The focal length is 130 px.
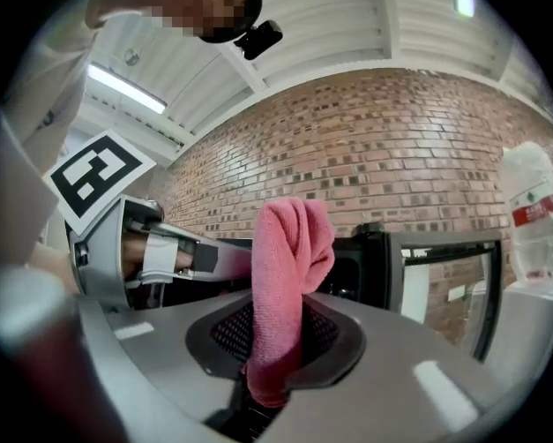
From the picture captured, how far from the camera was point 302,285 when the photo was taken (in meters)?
0.091

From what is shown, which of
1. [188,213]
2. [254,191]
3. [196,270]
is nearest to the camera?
[196,270]

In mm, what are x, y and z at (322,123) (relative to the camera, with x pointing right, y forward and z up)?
(276, 682, 594)

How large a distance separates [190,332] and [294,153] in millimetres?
830

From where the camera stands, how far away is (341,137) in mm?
607

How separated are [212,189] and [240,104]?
1.106 meters

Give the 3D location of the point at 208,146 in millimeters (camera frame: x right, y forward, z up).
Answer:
(-779, 1319, 862)

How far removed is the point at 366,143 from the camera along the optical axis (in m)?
0.538

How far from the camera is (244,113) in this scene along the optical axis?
113.5 centimetres

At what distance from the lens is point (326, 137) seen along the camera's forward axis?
650 mm

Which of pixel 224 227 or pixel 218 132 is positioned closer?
pixel 224 227

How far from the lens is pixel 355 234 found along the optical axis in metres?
0.176

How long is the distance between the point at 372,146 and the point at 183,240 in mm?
795

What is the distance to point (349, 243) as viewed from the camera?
0.640ft

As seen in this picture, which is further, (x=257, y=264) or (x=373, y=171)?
(x=373, y=171)

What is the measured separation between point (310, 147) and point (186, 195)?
1.335 meters

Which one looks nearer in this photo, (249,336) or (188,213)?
(249,336)

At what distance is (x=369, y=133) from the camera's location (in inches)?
21.12

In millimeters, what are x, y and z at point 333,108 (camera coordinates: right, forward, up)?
(366, 667, 734)

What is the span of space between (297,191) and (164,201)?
6.969 feet

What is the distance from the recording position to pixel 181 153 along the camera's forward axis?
1.850 metres

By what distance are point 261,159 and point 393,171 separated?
0.760 m

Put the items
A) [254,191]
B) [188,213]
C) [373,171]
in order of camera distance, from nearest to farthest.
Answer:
[373,171] < [254,191] < [188,213]
